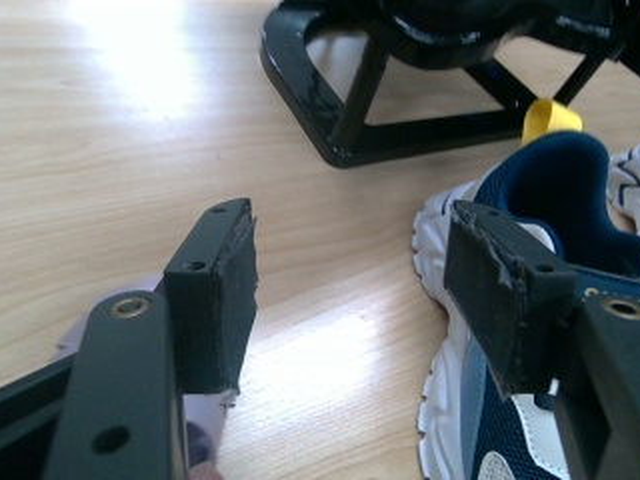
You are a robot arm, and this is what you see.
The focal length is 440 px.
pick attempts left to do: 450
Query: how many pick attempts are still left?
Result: 450 pick attempts
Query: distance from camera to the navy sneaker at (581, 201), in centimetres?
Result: Roughly 22.5 centimetres
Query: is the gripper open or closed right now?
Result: it's open, with a wide gap between the two fingers.
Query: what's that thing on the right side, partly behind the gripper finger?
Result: a navy and white sneaker
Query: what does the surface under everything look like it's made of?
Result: it looks like light wood or a wood-grain laminate.
